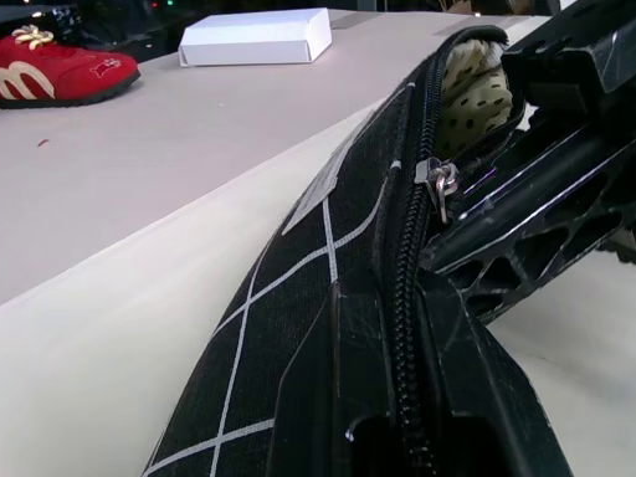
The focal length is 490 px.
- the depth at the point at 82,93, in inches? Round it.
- 20 in
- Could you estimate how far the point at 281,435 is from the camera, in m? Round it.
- 0.06 m
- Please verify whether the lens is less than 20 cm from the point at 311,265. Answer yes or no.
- yes
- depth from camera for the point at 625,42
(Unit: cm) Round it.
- 11 cm
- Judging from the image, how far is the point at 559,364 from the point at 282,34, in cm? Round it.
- 48 cm
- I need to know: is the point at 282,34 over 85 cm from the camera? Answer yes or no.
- no
